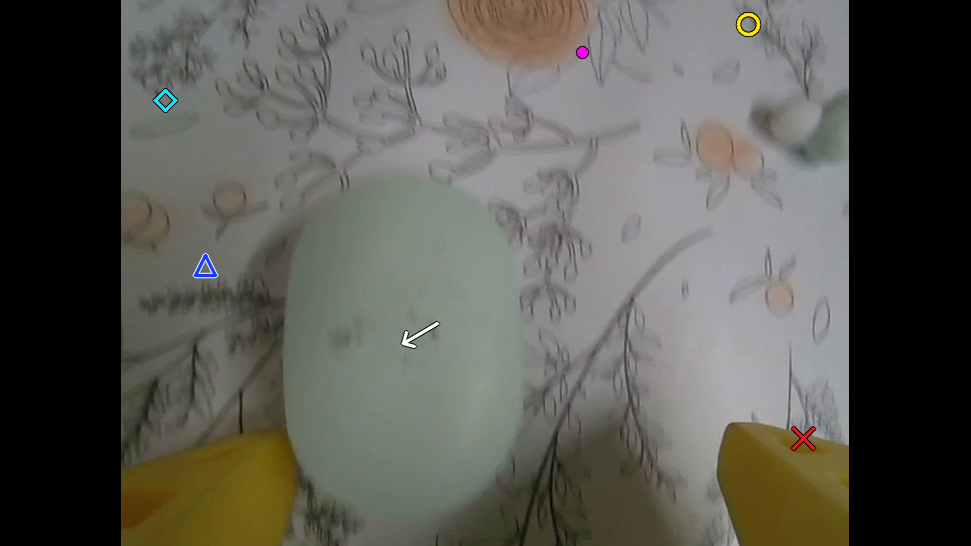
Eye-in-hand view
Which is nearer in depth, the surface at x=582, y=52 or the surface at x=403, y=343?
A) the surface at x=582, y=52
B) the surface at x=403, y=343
B
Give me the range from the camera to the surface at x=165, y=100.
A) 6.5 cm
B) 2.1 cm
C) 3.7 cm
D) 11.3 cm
D
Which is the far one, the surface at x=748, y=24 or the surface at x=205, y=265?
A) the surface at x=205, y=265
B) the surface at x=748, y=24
B
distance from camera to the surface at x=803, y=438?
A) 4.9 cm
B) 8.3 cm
B
